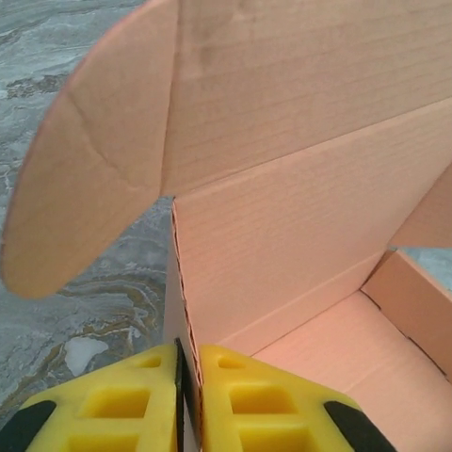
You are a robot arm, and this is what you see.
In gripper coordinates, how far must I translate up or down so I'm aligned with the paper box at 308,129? The up/down offset of the paper box at 308,129 from the tool axis, in the gripper's own frame, is 2.2 inches up.
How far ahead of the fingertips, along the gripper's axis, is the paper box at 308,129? 0.6 inches along the approach axis.
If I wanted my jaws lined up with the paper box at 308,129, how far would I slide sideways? Roughly 1.0 inches to the right for the paper box at 308,129.
